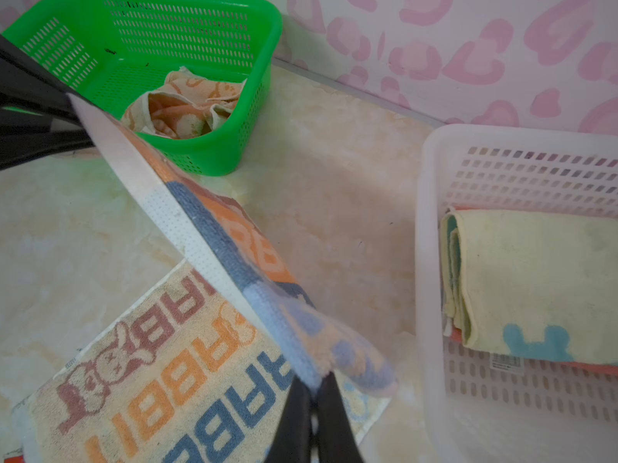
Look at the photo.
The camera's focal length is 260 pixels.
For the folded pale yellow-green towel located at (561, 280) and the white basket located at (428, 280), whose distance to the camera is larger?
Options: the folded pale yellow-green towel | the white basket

the folded pale yellow-green towel

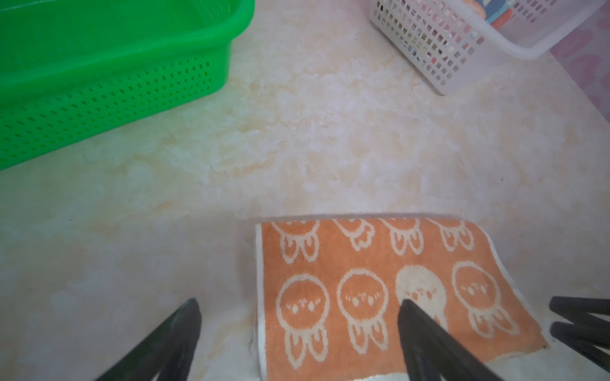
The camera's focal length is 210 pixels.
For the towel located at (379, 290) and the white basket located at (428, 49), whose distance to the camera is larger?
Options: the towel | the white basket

the white basket

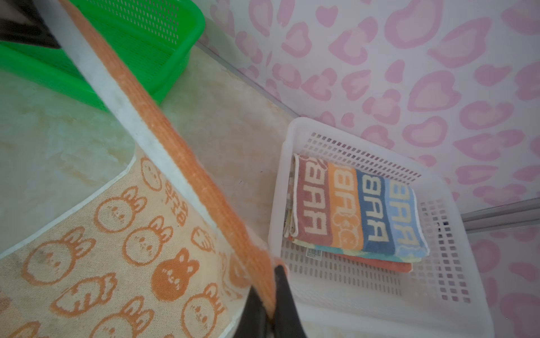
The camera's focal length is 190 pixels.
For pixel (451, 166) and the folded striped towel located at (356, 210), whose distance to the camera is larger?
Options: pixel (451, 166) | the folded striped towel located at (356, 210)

pixel (451, 166)

